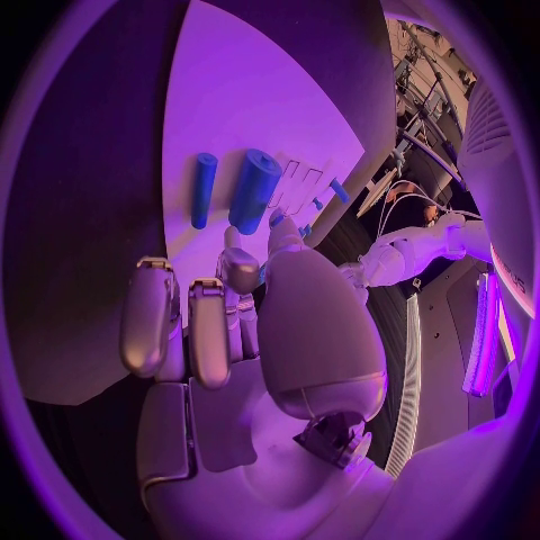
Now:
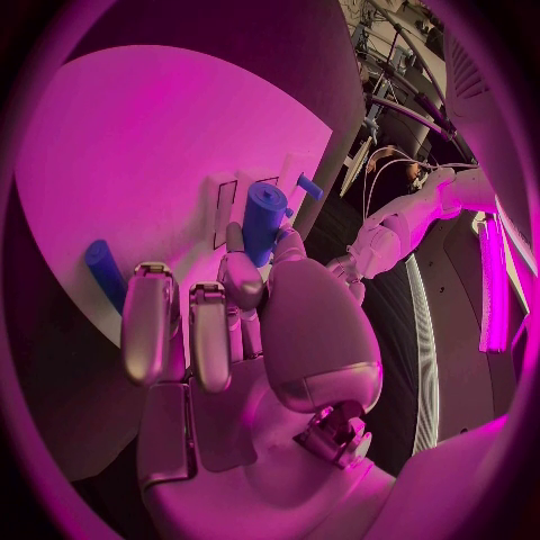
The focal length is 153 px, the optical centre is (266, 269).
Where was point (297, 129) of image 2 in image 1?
[340, 141]
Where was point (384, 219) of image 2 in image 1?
[394, 241]
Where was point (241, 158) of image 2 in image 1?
[302, 146]
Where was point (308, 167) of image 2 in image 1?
[340, 174]
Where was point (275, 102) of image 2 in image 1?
[332, 117]
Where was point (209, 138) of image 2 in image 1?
[291, 124]
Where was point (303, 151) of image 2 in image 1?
[339, 159]
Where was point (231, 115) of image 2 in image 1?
[306, 115]
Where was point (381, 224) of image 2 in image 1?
[391, 244]
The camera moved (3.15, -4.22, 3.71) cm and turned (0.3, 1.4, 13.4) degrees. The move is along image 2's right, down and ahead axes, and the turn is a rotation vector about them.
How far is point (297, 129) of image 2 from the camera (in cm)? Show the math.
Match in image 1: (340, 141)
Lens distortion: too large to triangulate
Estimated depth: about 15.3 cm
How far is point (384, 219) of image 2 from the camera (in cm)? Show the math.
Match in image 1: (394, 241)
Lens distortion: too large to triangulate
Estimated depth: about 29.1 cm
